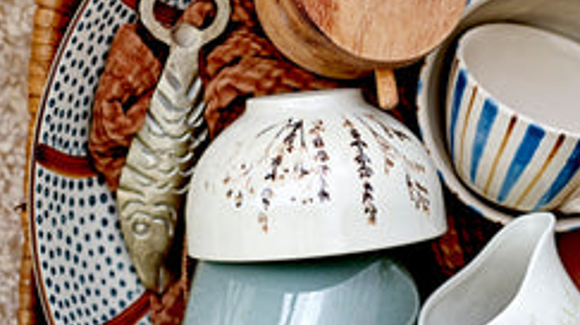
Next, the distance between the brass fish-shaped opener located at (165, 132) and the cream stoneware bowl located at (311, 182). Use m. 0.101 m
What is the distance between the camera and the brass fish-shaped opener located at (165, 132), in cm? 89.3 cm
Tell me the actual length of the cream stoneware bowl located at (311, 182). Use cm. 11.0 cm
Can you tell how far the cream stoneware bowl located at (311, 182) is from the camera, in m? 0.824 m
